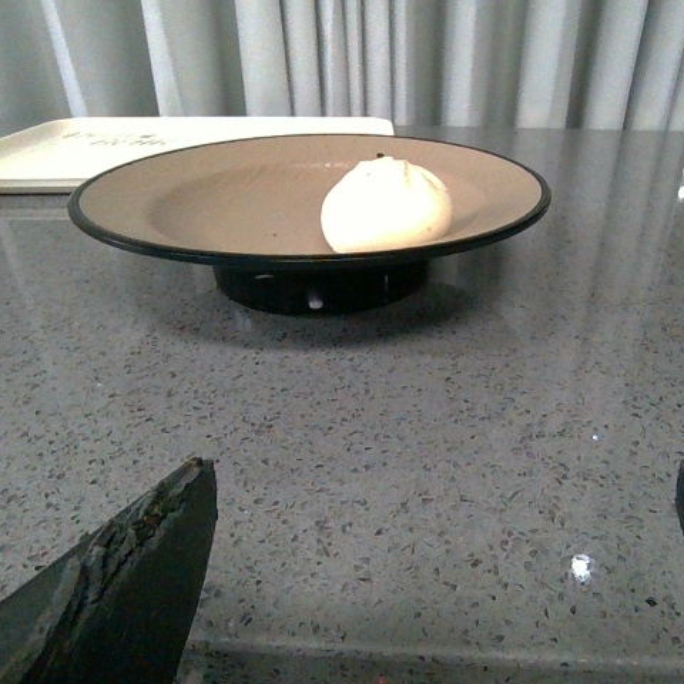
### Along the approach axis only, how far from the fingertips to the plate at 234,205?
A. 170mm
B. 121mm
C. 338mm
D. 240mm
D

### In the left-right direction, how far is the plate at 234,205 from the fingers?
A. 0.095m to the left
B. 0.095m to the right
A

